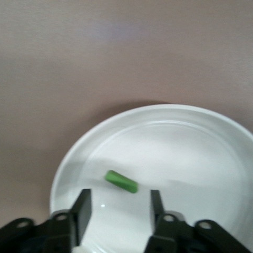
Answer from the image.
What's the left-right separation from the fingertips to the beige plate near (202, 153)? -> 0.072 m right.
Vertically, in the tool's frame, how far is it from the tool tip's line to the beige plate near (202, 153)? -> 0.034 m up.
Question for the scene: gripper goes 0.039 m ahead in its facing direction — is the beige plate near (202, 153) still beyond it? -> No.
